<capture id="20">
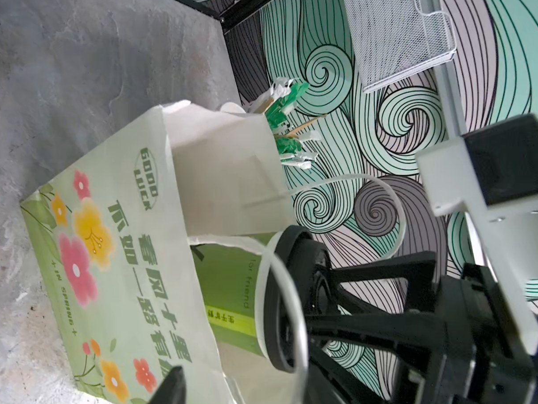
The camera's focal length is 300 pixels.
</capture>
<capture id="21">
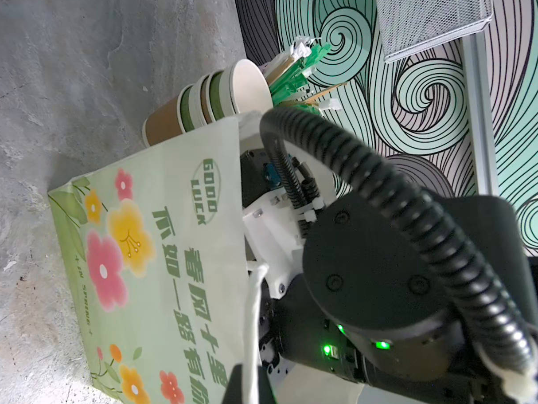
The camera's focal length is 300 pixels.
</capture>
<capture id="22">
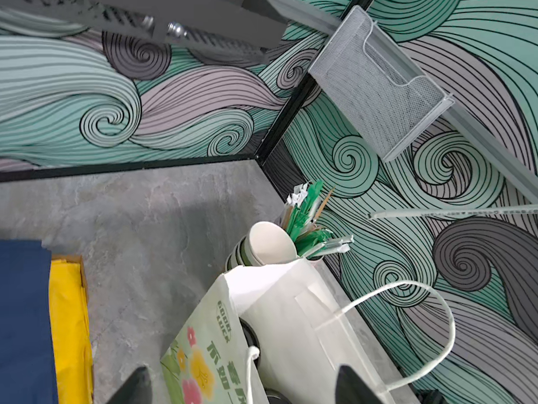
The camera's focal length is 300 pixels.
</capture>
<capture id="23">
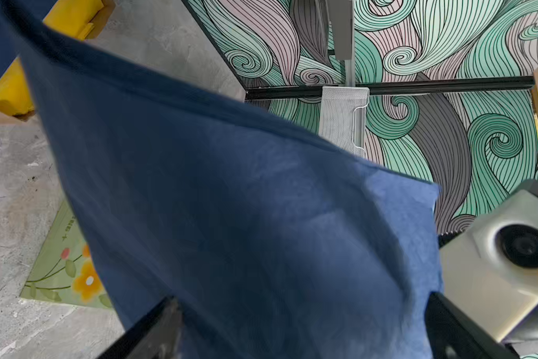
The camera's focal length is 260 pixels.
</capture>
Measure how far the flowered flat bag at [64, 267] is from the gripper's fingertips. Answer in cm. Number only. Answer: 38.2
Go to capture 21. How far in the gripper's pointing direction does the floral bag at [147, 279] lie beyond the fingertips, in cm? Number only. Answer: 10.5
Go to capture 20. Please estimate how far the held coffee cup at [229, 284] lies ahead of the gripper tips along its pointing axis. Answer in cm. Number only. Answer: 8.7
